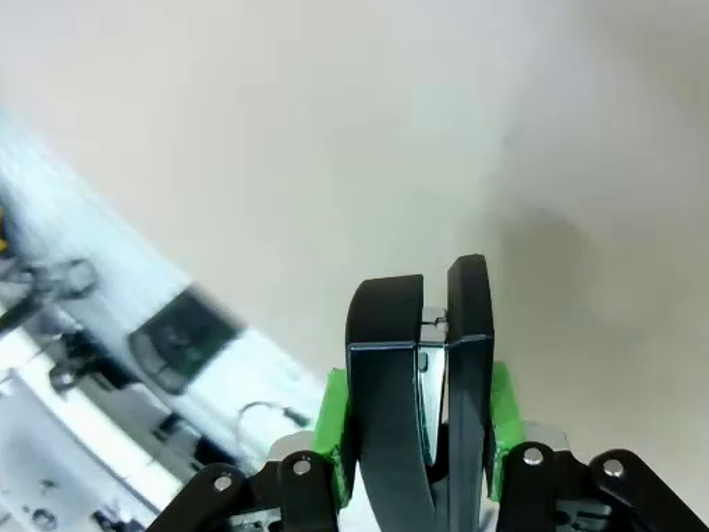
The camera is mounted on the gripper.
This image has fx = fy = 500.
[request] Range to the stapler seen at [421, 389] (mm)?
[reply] 122
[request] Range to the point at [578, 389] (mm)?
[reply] 203
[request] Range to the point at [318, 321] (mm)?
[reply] 256
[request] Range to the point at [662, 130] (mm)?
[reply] 134
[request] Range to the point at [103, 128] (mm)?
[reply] 256
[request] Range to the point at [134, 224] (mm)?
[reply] 289
